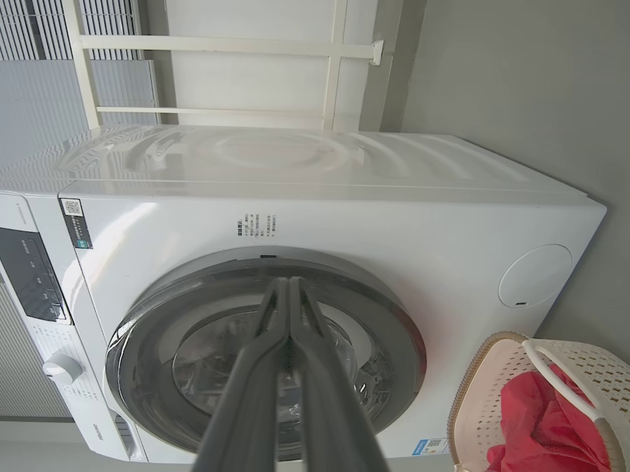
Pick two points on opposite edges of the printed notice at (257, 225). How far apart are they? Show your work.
Real span ≈ 4.5 cm
Edges: (237, 225), (276, 225)
Span in pixels = 276 - 237 = 39 px
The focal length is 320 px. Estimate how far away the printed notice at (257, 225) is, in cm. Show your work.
Distance from the camera = focal length × real span / span in pixels = 320 × 4.5 / 39 = 36.9 cm
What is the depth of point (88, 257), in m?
0.384
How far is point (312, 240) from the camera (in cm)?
37.7
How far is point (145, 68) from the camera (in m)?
0.982
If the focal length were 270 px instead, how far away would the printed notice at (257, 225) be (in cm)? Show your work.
Distance from the camera = focal length × real span / span in pixels = 270 × 4.5 / 39 = 31.2 cm
